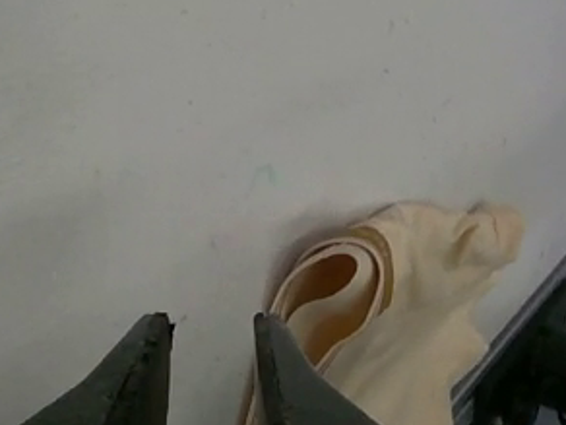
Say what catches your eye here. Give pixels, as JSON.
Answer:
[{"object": "underwear", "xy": [398, 305]}]

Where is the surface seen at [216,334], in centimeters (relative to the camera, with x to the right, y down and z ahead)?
(-2.7, 4.8, 29.9)

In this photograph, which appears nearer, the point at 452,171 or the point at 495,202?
the point at 452,171

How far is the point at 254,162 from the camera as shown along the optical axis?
0.963 feet

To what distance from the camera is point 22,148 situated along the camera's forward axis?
20.7 cm

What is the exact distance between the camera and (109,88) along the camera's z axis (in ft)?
0.746

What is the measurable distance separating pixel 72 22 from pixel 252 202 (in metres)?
0.112

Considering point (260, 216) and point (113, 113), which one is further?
point (260, 216)

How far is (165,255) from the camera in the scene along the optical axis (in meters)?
0.265

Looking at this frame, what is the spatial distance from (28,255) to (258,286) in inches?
4.66

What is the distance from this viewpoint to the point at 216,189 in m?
0.279

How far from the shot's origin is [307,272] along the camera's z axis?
33.1 cm

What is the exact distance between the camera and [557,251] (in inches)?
26.60

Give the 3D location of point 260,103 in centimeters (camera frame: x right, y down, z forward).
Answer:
(-0.9, -4.2, 28.9)

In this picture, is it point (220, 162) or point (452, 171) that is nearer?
point (220, 162)

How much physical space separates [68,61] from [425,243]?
0.245 meters

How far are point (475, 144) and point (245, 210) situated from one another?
0.223m

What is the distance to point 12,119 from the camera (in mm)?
202
